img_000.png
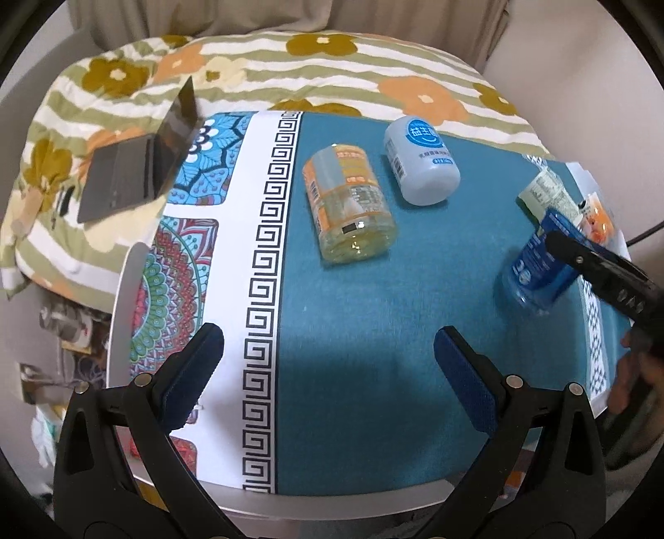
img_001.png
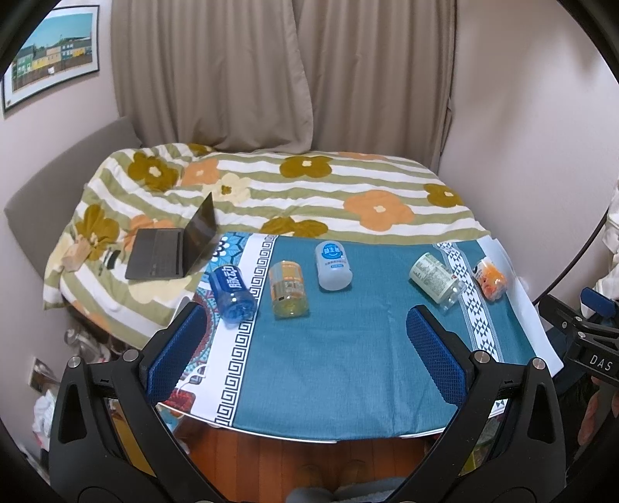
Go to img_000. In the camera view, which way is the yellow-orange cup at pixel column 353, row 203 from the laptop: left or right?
Right
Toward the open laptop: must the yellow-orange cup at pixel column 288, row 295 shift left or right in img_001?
Left
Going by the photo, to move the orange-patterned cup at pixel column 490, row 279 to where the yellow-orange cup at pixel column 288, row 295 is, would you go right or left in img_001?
Left
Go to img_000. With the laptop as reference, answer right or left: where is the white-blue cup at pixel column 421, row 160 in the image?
Right
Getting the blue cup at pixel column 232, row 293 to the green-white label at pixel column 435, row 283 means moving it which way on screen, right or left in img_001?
Right
